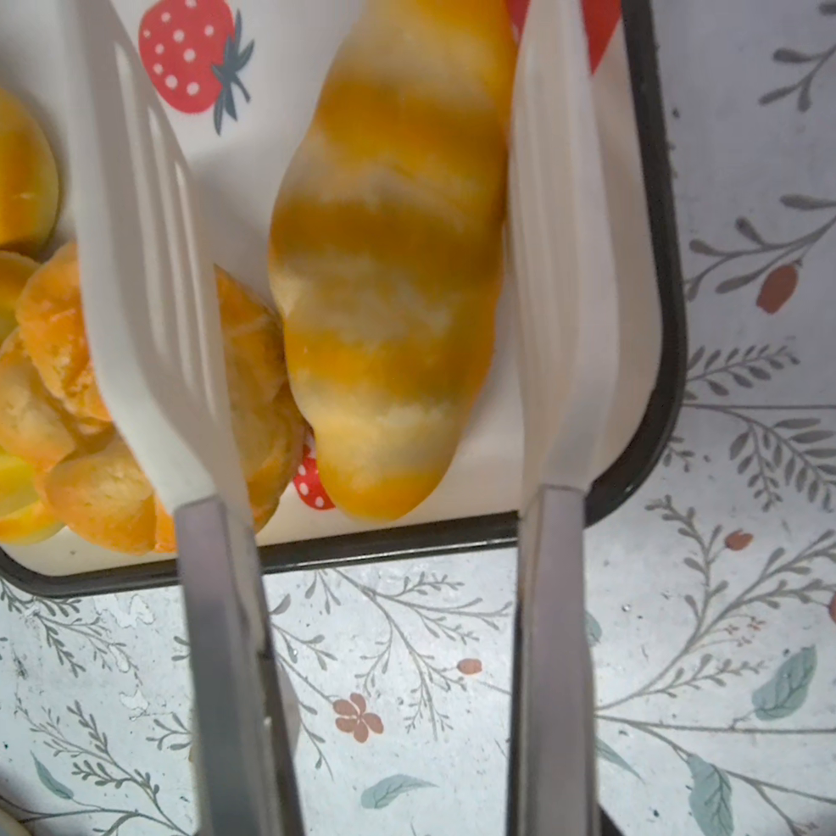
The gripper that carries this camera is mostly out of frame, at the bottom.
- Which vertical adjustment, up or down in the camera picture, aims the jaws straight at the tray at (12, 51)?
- Up.
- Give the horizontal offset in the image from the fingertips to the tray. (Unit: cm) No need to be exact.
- Left: 13 cm.
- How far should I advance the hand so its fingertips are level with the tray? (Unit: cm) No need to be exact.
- 18 cm.
